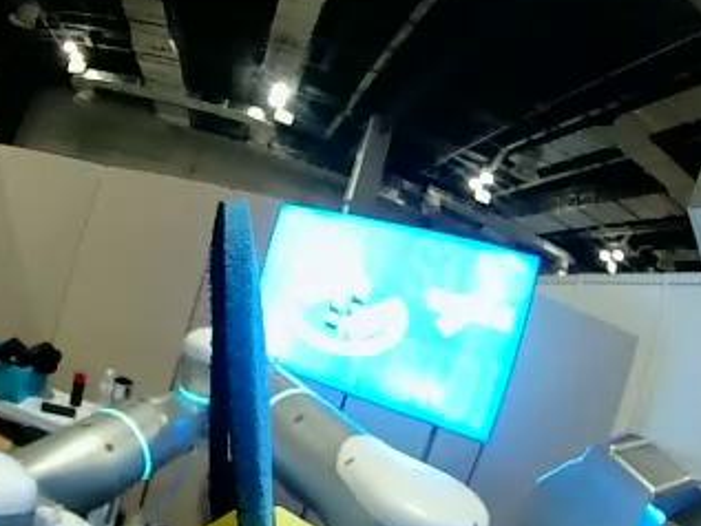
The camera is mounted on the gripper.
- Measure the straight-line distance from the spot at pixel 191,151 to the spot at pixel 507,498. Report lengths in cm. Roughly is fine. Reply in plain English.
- The estimated distance from the spot at pixel 507,498 to the spot at pixel 191,151 is 654 centimeters.
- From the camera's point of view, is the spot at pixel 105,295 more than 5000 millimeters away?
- nope
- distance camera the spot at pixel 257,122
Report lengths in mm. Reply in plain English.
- The spot at pixel 257,122 appears at a camera distance of 7055 millimeters.
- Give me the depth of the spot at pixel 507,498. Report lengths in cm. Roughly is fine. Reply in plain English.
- The depth of the spot at pixel 507,498 is 223 centimeters.
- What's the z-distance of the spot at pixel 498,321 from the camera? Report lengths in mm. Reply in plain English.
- The distance between the lens and the spot at pixel 498,321 is 1516 millimeters.
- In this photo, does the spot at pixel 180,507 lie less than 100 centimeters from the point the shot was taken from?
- nope
